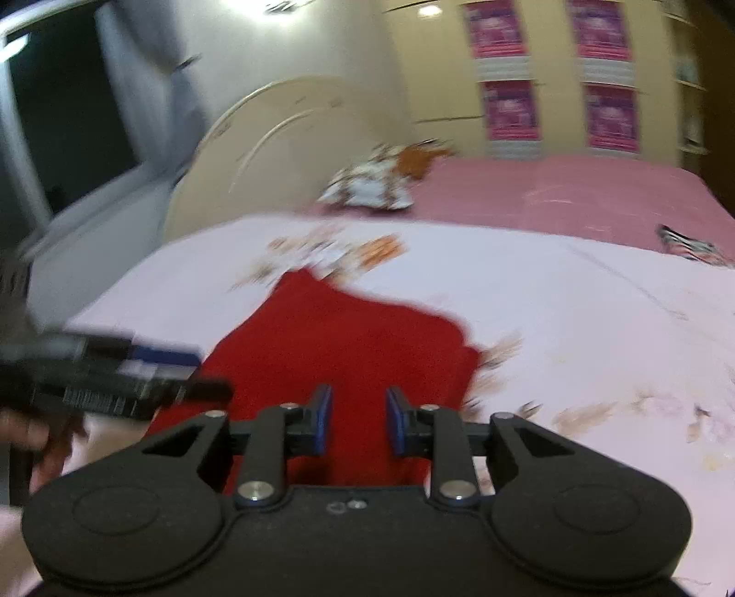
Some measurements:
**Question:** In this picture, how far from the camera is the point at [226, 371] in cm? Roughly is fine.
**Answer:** 26 cm.

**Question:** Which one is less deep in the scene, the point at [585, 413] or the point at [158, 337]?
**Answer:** The point at [585, 413].

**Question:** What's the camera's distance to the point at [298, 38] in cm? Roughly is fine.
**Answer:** 139 cm.

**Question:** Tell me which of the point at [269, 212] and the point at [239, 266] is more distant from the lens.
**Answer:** The point at [269, 212].

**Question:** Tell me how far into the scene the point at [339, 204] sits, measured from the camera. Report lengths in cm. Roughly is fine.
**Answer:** 141 cm.

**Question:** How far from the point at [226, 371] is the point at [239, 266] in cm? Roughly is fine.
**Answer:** 32 cm.

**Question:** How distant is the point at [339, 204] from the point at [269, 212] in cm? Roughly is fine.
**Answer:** 32 cm.

